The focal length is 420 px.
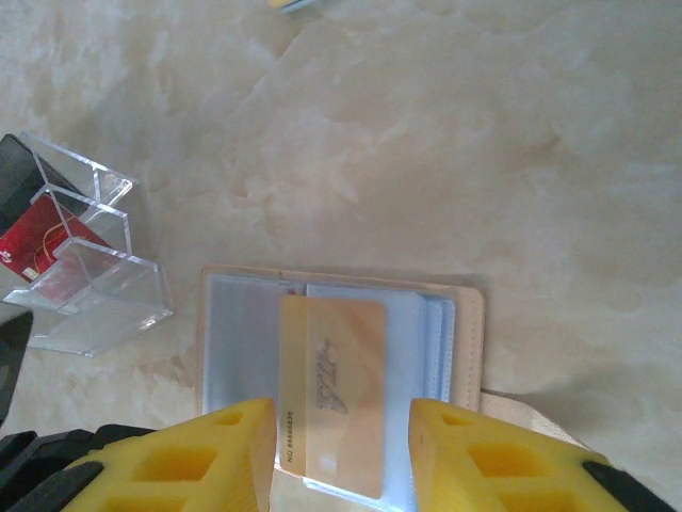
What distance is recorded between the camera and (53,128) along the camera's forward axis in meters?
0.34

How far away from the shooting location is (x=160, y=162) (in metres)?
0.27

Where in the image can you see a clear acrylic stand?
[91,294]

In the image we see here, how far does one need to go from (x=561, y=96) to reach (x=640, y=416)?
0.12 meters

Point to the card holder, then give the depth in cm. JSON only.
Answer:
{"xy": [437, 320], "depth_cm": 16.6}

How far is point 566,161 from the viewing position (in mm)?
151

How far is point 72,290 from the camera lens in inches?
10.73

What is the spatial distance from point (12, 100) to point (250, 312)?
350 mm

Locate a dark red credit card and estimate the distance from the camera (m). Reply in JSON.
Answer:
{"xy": [43, 239], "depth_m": 0.259}

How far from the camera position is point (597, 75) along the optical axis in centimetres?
14.6

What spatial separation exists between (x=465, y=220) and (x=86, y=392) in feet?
1.01

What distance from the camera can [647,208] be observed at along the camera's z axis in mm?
139

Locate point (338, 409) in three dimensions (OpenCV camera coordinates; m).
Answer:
(-0.001, 0.067, 0.188)

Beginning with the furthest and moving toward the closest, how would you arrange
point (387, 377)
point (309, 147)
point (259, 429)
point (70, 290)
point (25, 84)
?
point (25, 84), point (70, 290), point (309, 147), point (387, 377), point (259, 429)

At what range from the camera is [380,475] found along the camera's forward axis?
0.18m

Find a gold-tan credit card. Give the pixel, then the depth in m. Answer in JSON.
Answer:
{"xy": [330, 388], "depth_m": 0.190}

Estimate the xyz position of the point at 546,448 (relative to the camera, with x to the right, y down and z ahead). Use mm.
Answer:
(33, 30, 67)

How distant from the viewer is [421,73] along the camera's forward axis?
17.9 centimetres

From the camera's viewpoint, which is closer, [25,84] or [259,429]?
[259,429]

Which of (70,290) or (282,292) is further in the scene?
(70,290)
